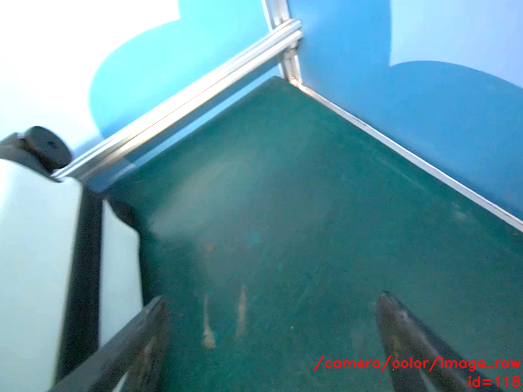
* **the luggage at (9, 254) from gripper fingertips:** 23.5 centimetres.
